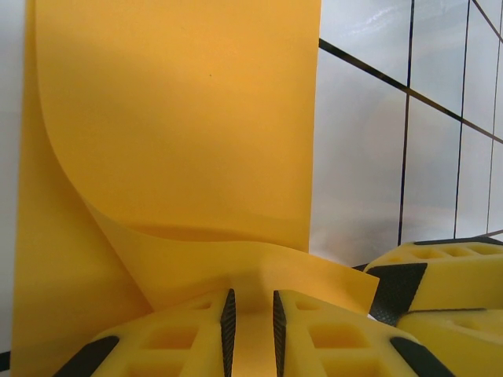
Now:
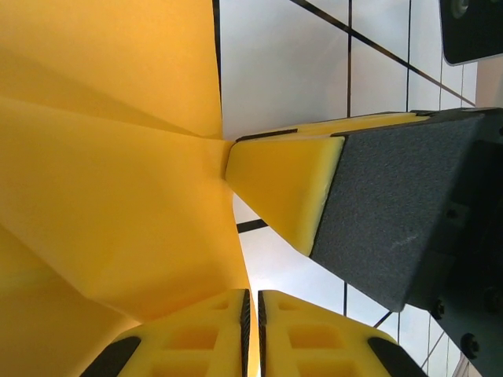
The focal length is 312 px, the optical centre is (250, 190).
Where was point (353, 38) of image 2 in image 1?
[410, 97]
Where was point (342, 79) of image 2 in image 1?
[398, 139]
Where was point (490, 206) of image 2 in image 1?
out of view
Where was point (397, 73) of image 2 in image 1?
[450, 129]
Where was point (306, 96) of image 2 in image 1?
[364, 157]
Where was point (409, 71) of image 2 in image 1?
[463, 125]
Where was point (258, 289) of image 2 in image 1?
hidden
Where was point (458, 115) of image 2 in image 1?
moved
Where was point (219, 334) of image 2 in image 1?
on the gripper
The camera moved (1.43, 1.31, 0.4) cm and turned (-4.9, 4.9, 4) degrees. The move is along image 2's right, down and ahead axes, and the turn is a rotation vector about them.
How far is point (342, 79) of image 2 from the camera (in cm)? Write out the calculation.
Match in image 1: (398, 139)
Lens distortion: small
Corrected for the turn = (398, 139) rotated by (4.9, -4.9, -4) degrees = (364, 104)
Shift in y = 104 − 79 = 25 px
Pixels from centre = 104 − 190 = -86 px
Depth = (focal length × move down − pixels from centre × move ahead) ÷ shift = (312 × 1.31 − (-86) × 0.4) ÷ 25 = (408.72 − (-34.4)) ÷ 25 = 443.12 ÷ 25 = 17.7 cm
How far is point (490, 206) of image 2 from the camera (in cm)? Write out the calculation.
Match in image 1: out of view, so can't triangulate
Depth by eye ≈ 8.8 cm
